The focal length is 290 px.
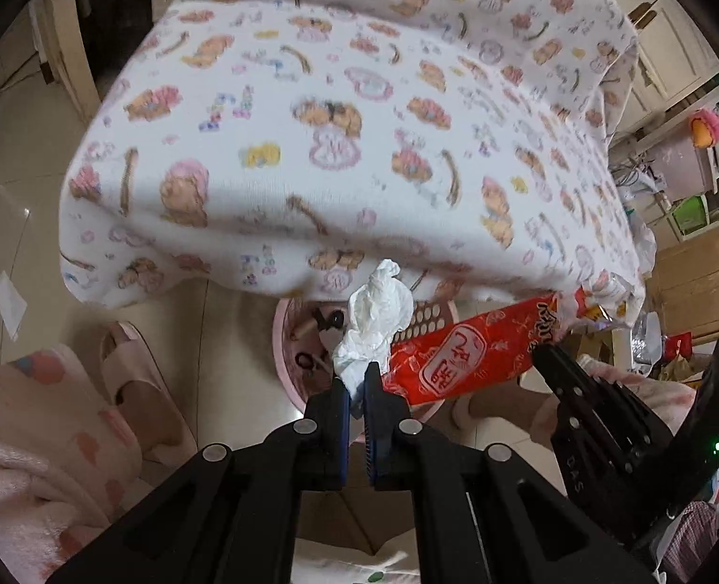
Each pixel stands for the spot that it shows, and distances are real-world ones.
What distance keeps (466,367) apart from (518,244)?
0.091 metres

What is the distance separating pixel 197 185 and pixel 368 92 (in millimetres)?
115

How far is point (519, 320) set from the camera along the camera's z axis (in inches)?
7.33

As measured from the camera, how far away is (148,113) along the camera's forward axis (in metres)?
0.098

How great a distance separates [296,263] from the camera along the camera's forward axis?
0.183 m

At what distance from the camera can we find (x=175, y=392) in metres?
0.416

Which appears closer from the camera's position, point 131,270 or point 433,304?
point 131,270

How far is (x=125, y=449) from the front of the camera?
0.597 ft

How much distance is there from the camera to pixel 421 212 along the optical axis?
134 mm

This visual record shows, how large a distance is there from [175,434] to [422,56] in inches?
23.19

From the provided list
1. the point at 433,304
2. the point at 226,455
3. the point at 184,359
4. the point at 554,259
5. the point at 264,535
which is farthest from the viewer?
the point at 184,359

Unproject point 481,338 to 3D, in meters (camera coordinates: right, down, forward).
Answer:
(0.087, 0.033, 0.192)

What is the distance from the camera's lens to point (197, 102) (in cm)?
10.8

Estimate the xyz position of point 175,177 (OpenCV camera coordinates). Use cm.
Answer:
(-7.7, -4.8, 9.8)

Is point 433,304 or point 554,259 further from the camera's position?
point 433,304

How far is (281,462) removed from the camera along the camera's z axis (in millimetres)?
62

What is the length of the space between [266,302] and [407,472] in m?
0.485
